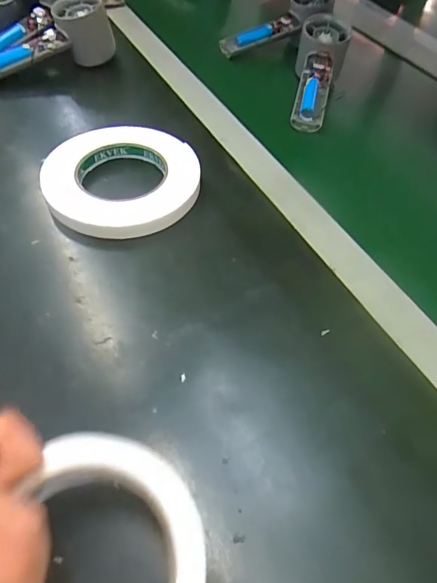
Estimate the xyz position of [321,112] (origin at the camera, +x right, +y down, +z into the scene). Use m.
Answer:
(0.111, -0.192, 0.453)

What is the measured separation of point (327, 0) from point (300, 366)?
0.508 m

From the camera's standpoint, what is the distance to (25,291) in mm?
313

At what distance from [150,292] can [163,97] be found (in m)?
0.255

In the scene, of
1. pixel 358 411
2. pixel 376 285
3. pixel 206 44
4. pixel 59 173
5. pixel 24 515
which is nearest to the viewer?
pixel 24 515

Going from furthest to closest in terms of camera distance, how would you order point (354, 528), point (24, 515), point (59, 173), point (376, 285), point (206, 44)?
point (206, 44) > point (59, 173) > point (376, 285) > point (354, 528) > point (24, 515)

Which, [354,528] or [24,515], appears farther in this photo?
[354,528]

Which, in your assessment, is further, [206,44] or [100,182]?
[206,44]

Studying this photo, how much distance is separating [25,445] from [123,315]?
0.130 metres

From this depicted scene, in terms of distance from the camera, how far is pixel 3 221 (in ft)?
1.143

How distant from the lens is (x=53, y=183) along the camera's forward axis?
35.7 cm

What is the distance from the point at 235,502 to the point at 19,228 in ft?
0.865

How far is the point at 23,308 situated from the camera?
0.305 m

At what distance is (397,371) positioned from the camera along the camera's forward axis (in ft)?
0.913

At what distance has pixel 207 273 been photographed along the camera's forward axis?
0.329 metres

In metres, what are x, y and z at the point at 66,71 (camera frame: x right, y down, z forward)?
(-0.175, -0.252, 0.486)

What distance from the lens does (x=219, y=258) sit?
33.9 centimetres

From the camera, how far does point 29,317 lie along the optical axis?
300 millimetres

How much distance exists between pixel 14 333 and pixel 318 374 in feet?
0.693

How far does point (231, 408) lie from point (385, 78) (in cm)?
76.9

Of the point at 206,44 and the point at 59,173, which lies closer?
the point at 59,173

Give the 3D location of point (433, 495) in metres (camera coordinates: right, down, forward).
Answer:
(0.123, 0.117, 0.240)

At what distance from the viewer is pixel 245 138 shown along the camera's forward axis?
40.5 cm
